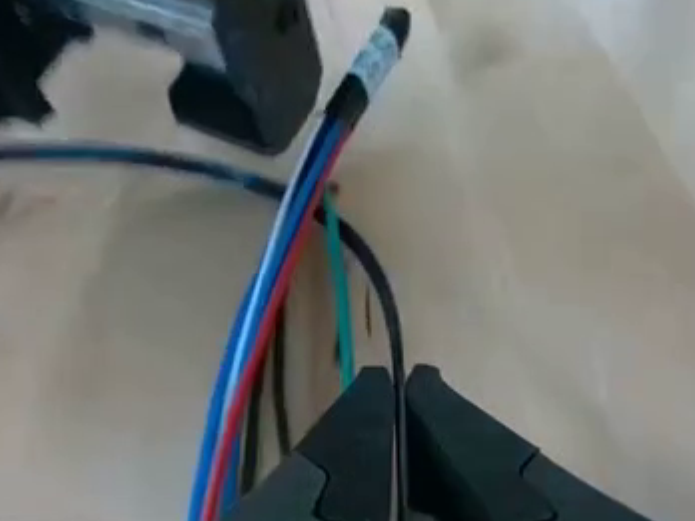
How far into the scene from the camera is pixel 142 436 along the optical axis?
128 millimetres

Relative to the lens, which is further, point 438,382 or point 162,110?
point 162,110

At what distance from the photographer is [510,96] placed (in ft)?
0.618

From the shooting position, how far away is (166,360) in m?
0.139

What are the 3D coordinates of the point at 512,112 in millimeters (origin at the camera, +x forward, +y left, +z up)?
(184, -46, 41)

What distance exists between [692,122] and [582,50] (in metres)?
0.041

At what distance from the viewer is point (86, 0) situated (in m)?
0.113

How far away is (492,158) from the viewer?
173 millimetres

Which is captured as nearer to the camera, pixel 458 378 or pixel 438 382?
pixel 438 382

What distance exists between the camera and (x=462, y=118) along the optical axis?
0.602ft

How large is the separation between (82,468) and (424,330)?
7.5cm

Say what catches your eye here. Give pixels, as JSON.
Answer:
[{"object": "cables", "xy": [278, 302]}]

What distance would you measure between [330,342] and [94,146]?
0.323ft

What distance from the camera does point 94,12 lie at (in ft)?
0.377

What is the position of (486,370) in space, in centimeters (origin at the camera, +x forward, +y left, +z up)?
(13.3, -2.8, -2.3)

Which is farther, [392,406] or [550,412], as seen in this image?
[550,412]

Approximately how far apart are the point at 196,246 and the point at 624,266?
10.0 cm

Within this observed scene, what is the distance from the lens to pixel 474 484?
0.066m
